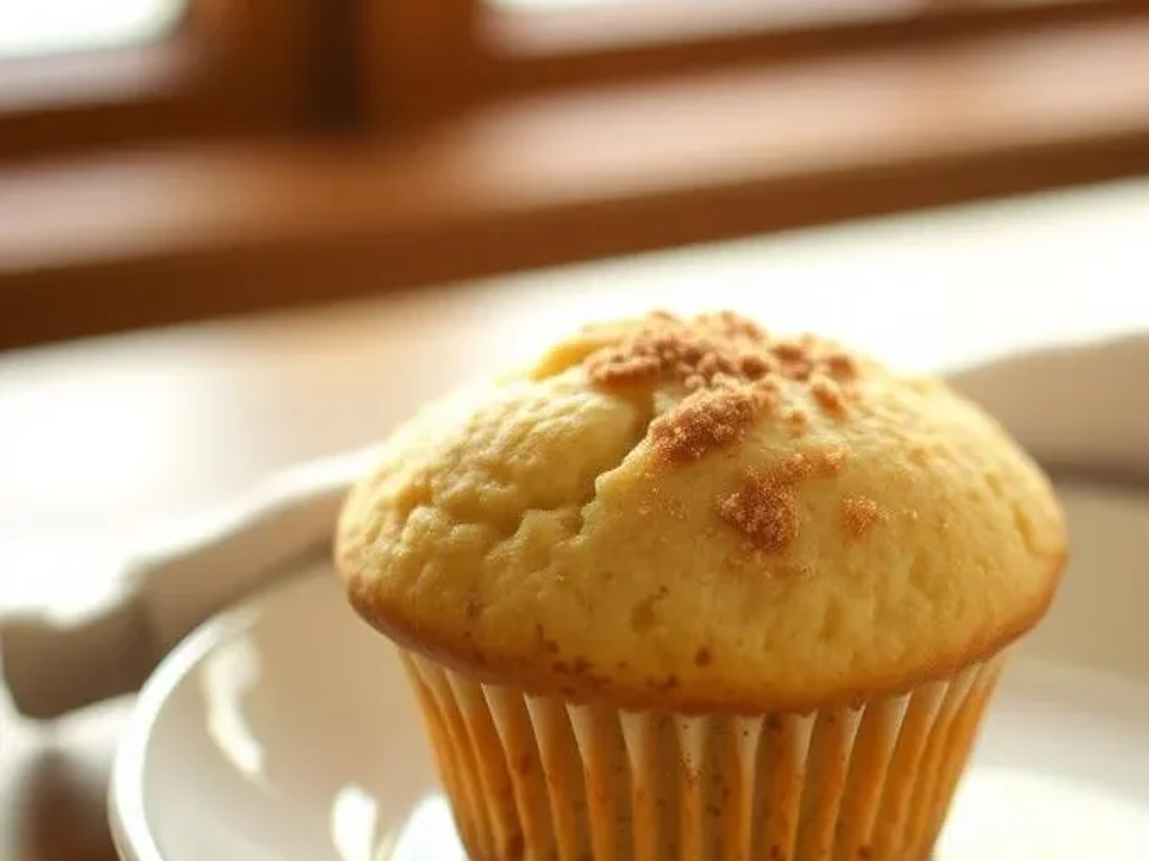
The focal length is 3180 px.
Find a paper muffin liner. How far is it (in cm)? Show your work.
Position in the image: (700, 812)
Edge pixels: (455, 807), (944, 812)
Apparent size = sqrt((944 - 455)**2 + (812 - 807)**2) = 489 px
Physical size ~ 5.5 cm
Distance from the camera = focal length * physical size / apparent size = 3180 * 5.5 / 489 = 35.8 cm
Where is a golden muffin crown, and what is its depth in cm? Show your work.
Position in the image: (705, 526)
Edge pixels: (341, 521), (1065, 526)
Apparent size = sqrt((1065 - 341)**2 + (526 - 521)**2) = 724 px
Physical size ~ 8.0 cm
Distance from the camera = focal length * physical size / apparent size = 3180 * 8.0 / 724 = 35.1 cm
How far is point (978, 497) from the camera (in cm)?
36.4
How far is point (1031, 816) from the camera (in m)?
0.394
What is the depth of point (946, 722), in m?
0.367
